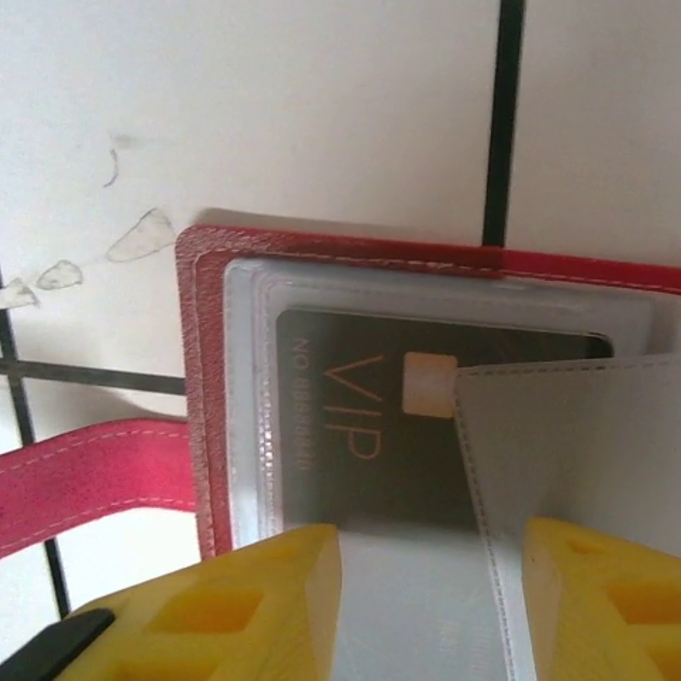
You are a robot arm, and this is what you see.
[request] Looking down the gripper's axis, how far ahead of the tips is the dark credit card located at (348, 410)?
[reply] Close to 13 mm.
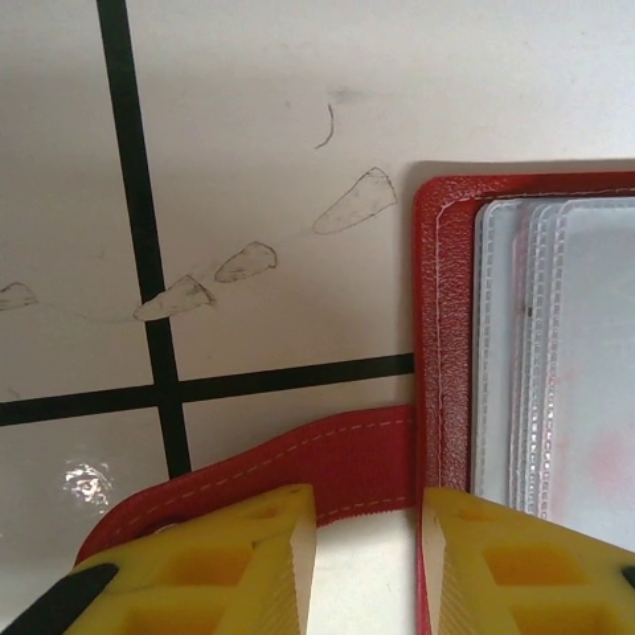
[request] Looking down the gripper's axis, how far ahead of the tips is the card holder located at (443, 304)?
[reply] Close to 15 mm.
